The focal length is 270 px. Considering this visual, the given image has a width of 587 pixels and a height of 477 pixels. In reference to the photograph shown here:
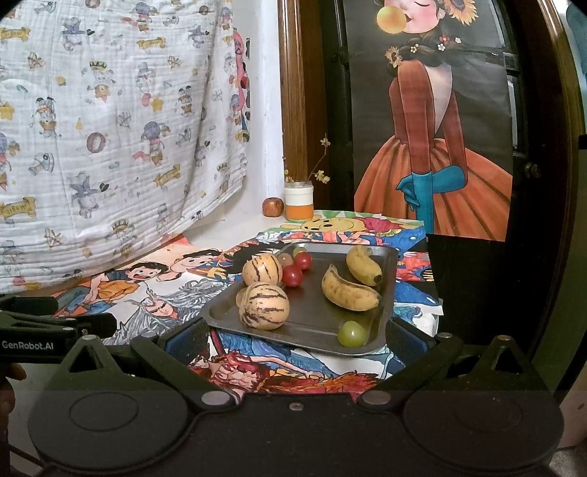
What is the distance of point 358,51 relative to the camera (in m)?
0.81

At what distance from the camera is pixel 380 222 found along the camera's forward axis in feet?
2.34

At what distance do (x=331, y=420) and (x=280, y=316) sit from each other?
0.723 feet

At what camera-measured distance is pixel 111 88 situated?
32.8cm

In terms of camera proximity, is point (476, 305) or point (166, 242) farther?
point (476, 305)

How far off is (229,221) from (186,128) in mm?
301

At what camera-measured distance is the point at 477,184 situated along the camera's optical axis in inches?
31.25

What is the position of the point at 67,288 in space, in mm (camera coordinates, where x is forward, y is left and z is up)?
(339, 387, -60)

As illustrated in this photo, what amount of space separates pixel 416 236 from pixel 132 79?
625mm

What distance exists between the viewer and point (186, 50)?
1.463 feet

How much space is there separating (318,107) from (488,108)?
2.030 ft

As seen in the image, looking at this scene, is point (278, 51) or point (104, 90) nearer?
point (104, 90)

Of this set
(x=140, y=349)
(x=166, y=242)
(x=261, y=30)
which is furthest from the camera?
(x=261, y=30)

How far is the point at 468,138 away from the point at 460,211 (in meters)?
0.27

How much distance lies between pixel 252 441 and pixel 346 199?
1039 millimetres

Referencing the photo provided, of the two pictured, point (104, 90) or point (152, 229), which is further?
point (152, 229)

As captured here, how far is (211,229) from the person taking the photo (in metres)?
0.68

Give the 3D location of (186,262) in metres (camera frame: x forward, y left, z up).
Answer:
(0.491, 0.208, -0.019)

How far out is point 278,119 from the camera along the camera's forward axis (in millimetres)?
813

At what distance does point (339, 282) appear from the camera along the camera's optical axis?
1.053 ft

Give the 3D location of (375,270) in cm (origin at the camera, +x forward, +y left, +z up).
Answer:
(34.7, -10.3, -2.3)

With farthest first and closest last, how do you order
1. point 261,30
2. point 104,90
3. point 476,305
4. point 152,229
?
1. point 476,305
2. point 261,30
3. point 152,229
4. point 104,90

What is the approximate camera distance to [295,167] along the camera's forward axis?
83.3cm
